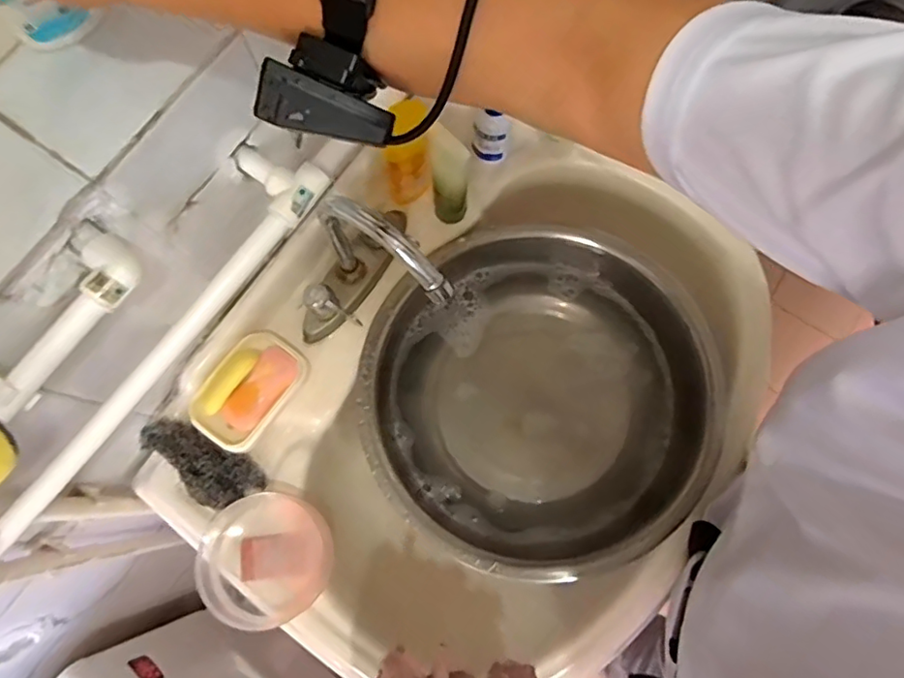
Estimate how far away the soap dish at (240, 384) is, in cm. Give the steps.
Edges: (285, 340), (208, 438)
Real size ≈ 13.1 cm
Apparent size = √((285 - 208)² + (438 - 340)²) = 125 px
Focal length ≈ 580 px
Distance = focal length · real size / apparent size = 580 · 13.1 / 125 = 60.8 cm
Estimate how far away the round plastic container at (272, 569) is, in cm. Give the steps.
Edges: (264, 491), (264, 631)
Real size ≈ 14.0 cm
Apparent size = 631 - 491 = 140 px
Distance = focal length · real size / apparent size = 580 · 14.0 / 140 = 58.0 cm
